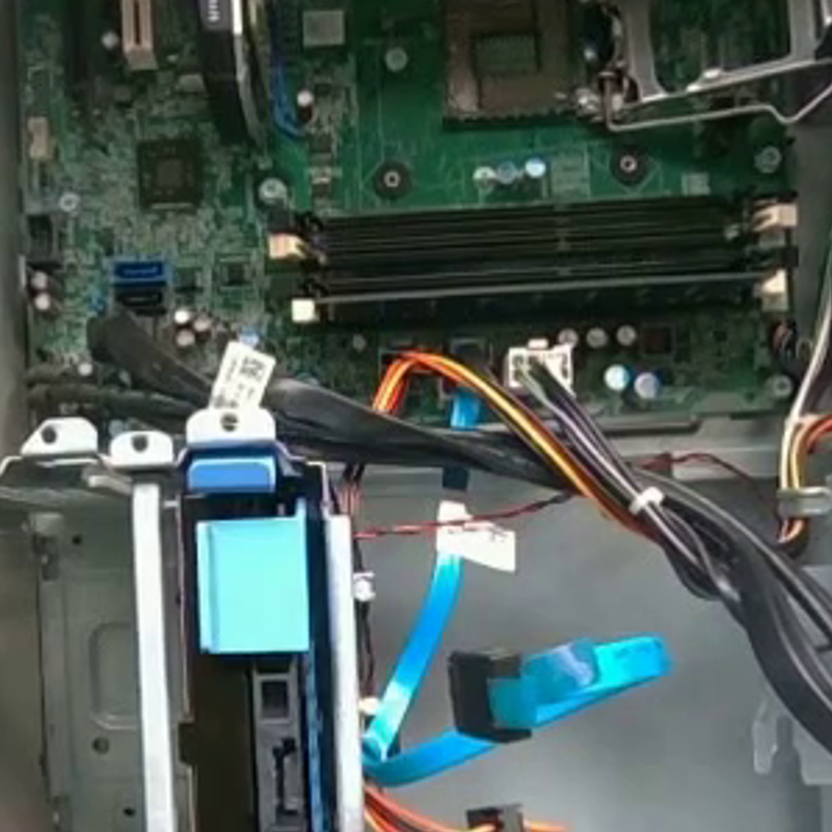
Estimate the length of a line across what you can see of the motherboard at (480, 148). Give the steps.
Physical size ≈ 24.3 cm
Edge pixels: (23, 148), (788, 148)
Size in the image = 788 - 23 = 765 px
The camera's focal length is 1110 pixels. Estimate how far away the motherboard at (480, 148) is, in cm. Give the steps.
Depth = focal length · physical size / size in the image = 1110 · 24.3 / 765 = 35.3 cm
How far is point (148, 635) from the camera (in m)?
0.22
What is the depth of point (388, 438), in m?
0.29
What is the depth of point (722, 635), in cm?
36.5
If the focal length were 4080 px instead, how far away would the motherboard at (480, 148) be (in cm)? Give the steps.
Depth = focal length · physical size / size in the image = 4080 · 24.3 / 765 = 129.6 cm
